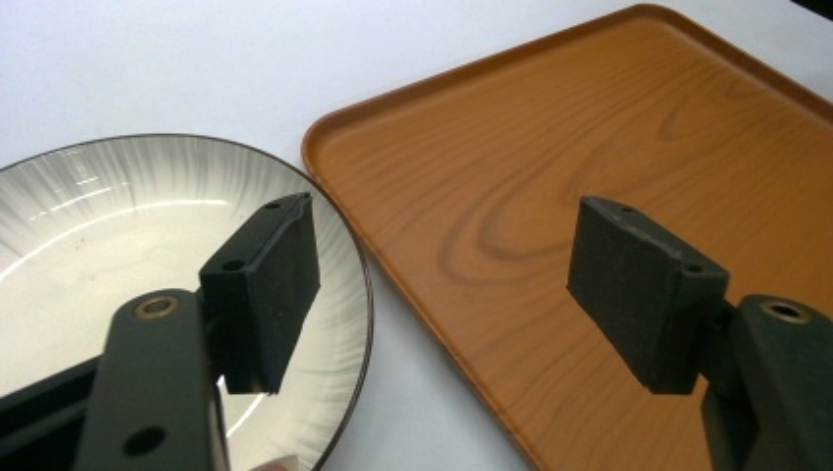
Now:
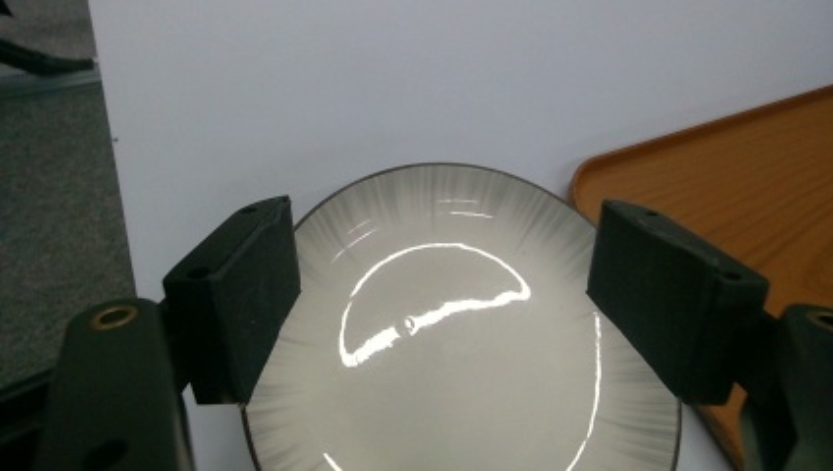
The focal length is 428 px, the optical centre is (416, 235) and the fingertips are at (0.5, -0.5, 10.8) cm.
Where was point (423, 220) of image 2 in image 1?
[119, 198]
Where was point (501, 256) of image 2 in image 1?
[217, 222]
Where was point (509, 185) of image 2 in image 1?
[208, 149]
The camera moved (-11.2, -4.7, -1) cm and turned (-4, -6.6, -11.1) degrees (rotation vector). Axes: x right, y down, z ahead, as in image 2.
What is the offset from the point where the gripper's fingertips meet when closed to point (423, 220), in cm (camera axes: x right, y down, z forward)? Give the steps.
In image 1: (119, 198)
Lens distortion: small
Corrected for the turn = (119, 198) rotated by (4, 6.6, 11.1) degrees = (198, 122)
Disparity in x = 198 − 423 = -225 px
Pixels from centre = 198 − 416 = -218 px
Depth = (focal length × move right − pixels from centre × move ahead) / disparity = (428 × (-11.2) − (-218) × (-1)) / (-225) = (-4793.6 − 218) / (-225) = -5011.6 / (-225) = 22.3 cm
Right of the camera = (x − centre x) × depth / focal length = (423 − 416) × 22.3 / 428 = 0.4 cm
Down from the camera = (y − centre y) × depth / focal length = (220 − 235) × 22.3 / 428 = -0.8 cm
Offset = (right, down, depth) − fingertips = (0.4, -0.8, 22.3) − (0.5, -0.5, 10.8) = (-0.1, -0.3, 11.5) cm
Between the fingers? no
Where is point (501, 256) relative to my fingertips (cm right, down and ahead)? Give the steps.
In image 1: (217, 222)
Lens distortion: small
Corrected for the turn = (217, 222) rotated by (4, 6.6, 11.1) degrees = (281, 161)
Disparity in x = 281 − 501 = -220 px
Pixels from centre = 281 − 416 = -135 px
Depth = (focal length × move right − pixels from centre × move ahead) / disparity = (428 × (-11.2) − (-135) × (-1)) / (-220) = (-4793.6 − 135) / (-220) = -4928.6 / (-220) = 22.4 cm
Right of the camera = (x − centre x) × depth / focal length = (501 − 416) × 22.4 / 428 = 4.4 cm
Down from the camera = (y − centre y) × depth / focal length = (256 − 235) × 22.4 / 428 = 1.1 cm
Offset = (right, down, depth) − fingertips = (4.4, 1.1, 22.4) − (0.5, -0.5, 10.8) = (3.9, 1.6, 11.6) cm
Between the fingers? no
